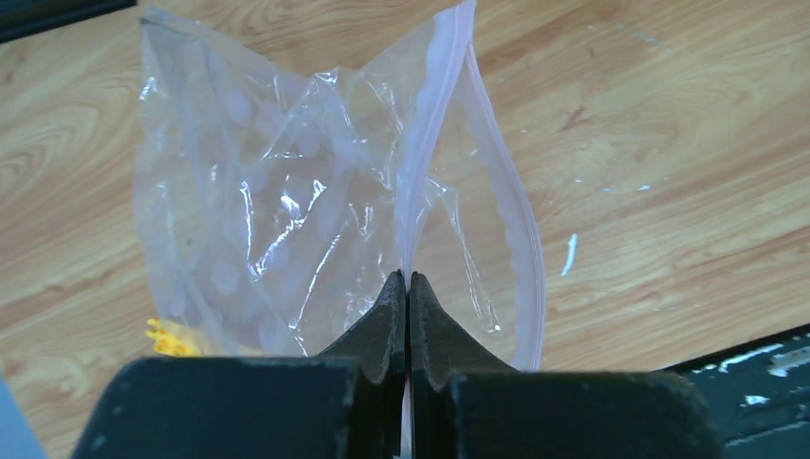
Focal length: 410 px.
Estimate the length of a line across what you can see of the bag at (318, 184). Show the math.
Physical size ~ 32.6 cm
Opposite edges: (135, 184), (521, 184)
Size in the image = 521 - 135 = 386 px
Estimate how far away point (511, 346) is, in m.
0.325
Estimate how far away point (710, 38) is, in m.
0.276
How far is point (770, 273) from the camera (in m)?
0.294
